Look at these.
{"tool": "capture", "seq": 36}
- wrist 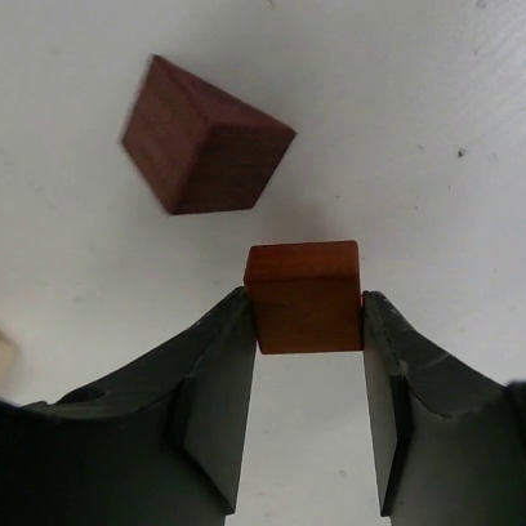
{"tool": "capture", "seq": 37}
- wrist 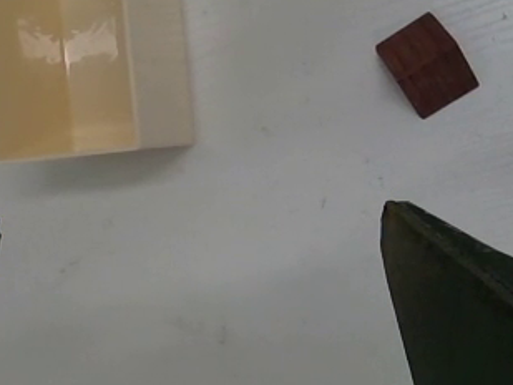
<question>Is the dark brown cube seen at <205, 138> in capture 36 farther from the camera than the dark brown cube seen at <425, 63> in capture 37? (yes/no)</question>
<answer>No</answer>
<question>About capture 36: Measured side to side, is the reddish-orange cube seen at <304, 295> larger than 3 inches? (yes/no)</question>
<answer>No</answer>
